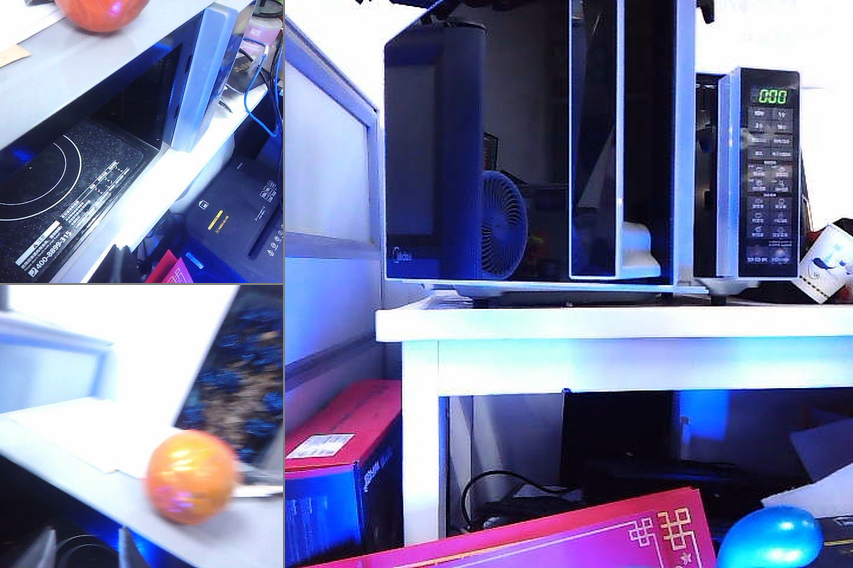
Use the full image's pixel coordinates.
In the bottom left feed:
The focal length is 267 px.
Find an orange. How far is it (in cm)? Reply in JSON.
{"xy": [191, 475], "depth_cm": 19.4}
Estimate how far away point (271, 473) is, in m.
0.379
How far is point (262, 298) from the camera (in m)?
0.596
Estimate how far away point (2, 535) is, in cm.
40.3
